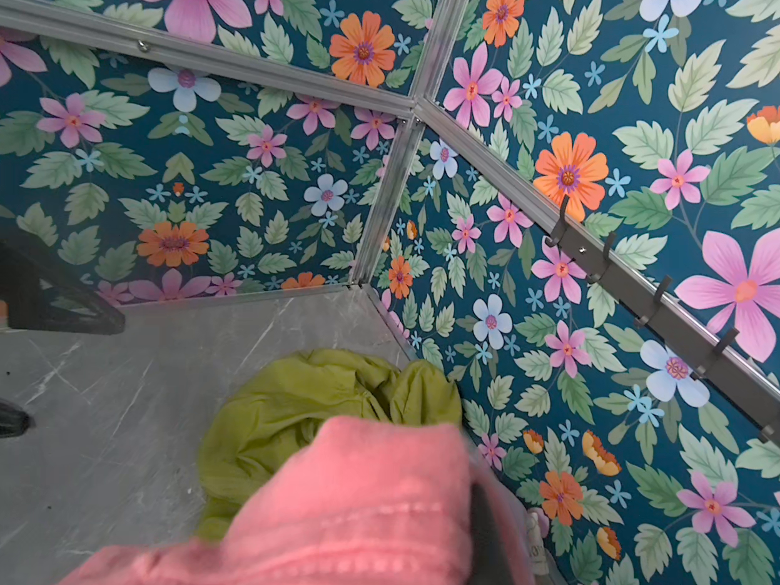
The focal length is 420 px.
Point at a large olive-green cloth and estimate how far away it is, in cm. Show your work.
Position in the image: (325, 383)
Edges: (199, 473), (429, 363)
Size in pixels = √((429 - 199)² + (473 - 363)²) = 255 px
Actual size ≈ 36.0 cm
Depth = focal length × actual size / size in pixels = 420 × 36.0 / 255 = 59.3 cm
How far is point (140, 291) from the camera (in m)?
0.74
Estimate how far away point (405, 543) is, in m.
0.07
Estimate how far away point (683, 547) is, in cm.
51.6
